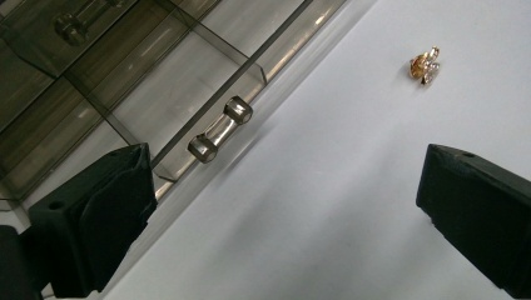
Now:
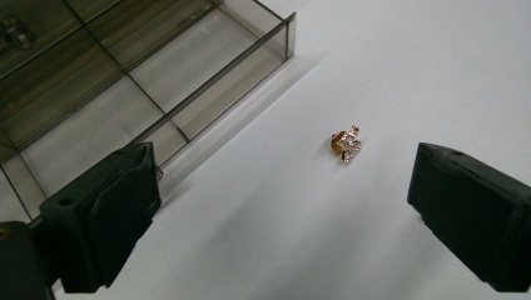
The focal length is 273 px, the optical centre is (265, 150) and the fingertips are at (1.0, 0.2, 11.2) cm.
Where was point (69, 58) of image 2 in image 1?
[141, 18]
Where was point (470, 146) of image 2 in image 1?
out of view
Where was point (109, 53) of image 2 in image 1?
[179, 6]
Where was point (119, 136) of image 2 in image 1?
[198, 88]
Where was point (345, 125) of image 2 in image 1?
[423, 48]
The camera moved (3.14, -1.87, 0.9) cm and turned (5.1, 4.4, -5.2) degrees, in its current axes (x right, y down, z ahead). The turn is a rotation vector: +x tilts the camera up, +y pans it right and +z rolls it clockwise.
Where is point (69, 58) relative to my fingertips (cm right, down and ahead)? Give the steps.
Same point in image 1: (141, 18)
Lens distortion: small
Corrected for the turn = (141, 18) rotated by (-5.1, -4.4, 5.2) degrees = (132, 31)
Shift in x = 132 - 69 = 63 px
Pixels from centre = 132 - 265 = -133 px
Depth = (focal length * move right - pixels from centre * move ahead) / shift = (273 * 3.14 - (-133) * 0.9) / 63 = (857.22 - (-119.7)) / 63 = 976.92 / 63 = 15.5 cm
Right of the camera ≈ -11.3 cm
Down from the camera ≈ -5.3 cm
Offset = (right, down, depth) - fingertips = (-11.3, -5.3, 15.5) - (1.0, 0.2, 11.2) = (-12.3, -5.5, 4.3) cm
Between the fingers? no
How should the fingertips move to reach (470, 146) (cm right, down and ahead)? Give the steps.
Same point in image 1: out of view, so can't triangulate
Estimated depth ≈ 13.0 cm
Right of the camera = (x - centre x) * depth / focal length = (470 - 265) * 13.0 / 273 = 9.8 cm
Down from the camera = (y - centre y) * depth / focal length = (146 - 150) * 13.0 / 273 = -0.2 cm
Offset = (right, down, depth) - fingertips = (9.8, -0.2, 13.0) - (1.0, 0.2, 11.2) = (8.8, -0.4, 1.8) cm
Between the fingers? no
